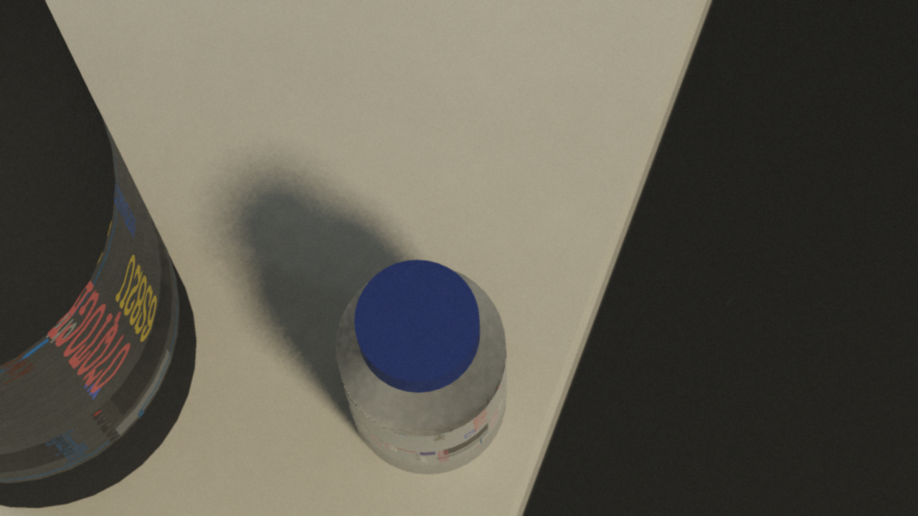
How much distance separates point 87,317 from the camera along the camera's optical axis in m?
0.588

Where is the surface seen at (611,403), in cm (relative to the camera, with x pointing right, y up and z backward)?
(8.8, -8.4, -154.2)

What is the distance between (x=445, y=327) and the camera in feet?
2.090

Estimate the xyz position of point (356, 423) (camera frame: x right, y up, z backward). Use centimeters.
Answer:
(-2.7, -4.4, -70.4)

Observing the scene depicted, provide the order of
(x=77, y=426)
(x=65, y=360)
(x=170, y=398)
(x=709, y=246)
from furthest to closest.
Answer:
1. (x=709, y=246)
2. (x=170, y=398)
3. (x=77, y=426)
4. (x=65, y=360)

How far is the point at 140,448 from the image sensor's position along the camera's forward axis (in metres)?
0.708

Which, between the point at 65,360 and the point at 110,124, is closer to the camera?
the point at 65,360

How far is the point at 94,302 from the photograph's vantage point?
0.587 m

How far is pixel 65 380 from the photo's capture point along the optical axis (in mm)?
609

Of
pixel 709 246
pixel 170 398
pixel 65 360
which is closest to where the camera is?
pixel 65 360

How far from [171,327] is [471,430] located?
8.1 centimetres

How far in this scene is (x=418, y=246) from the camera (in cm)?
73.6

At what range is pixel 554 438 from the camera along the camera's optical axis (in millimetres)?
1537

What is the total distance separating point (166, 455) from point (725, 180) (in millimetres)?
890

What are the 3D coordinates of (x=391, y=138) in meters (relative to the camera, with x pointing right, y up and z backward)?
(-0.019, 0.033, -0.744)

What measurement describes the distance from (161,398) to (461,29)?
5.52 inches

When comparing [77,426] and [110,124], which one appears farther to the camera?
[110,124]

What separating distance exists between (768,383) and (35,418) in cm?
96.3

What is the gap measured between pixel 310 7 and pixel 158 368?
5.17 inches

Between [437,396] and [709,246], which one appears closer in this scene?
[437,396]

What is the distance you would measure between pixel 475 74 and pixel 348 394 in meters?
0.122

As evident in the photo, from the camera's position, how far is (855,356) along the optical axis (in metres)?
1.546

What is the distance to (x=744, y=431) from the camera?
1536 millimetres
